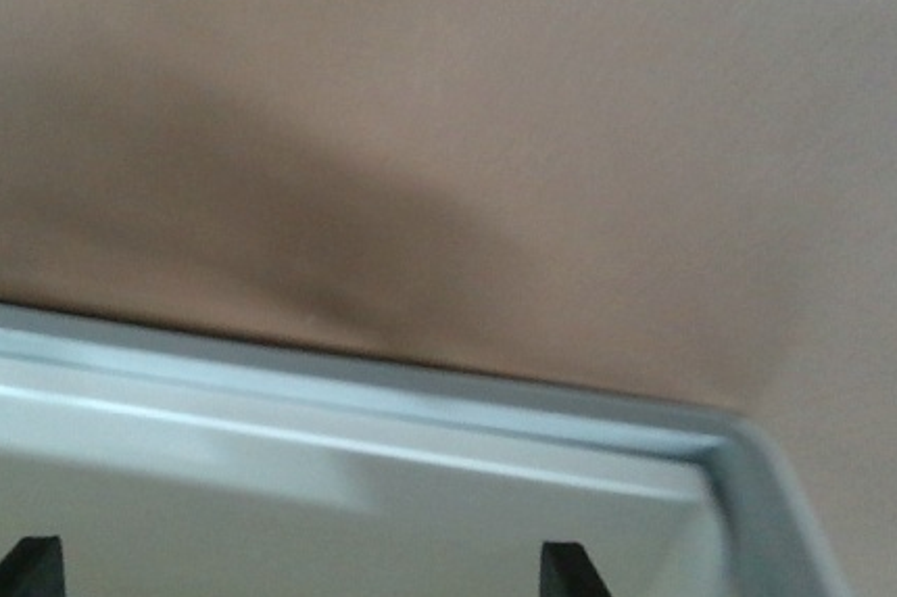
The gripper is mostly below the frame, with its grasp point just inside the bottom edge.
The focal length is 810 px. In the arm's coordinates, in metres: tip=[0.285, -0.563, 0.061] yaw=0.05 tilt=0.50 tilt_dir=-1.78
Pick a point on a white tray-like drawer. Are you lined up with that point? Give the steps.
White tray-like drawer: at (305, 387)
Going straight down, the gripper lands at: (335, 429)
Gap right in the picture ≈ -0.009 m
Gap up in the picture ≈ 0.004 m
Picture right, in the arm's axes = (cos(yaw), sin(yaw)) = (cos(0.05), sin(0.05)) = (0.999, 0.050)
Picture up, in the arm's axes = (-sin(yaw), cos(yaw)) = (-0.050, 0.999)
Move = gap right × picture right + gap up × picture up = -0.009 × (0.999, 0.050) + 0.004 × (-0.050, 0.999) = (-0.009, 0.004) m
Target = tip + move = (0.285, -0.563) + (-0.009, 0.004) = (0.276, -0.559) m
Distance to move = √((-0.009)² + 0.004²) = 0.010 m
Lined up (within 0.02 m)? 0.010 < 0.02, so yes
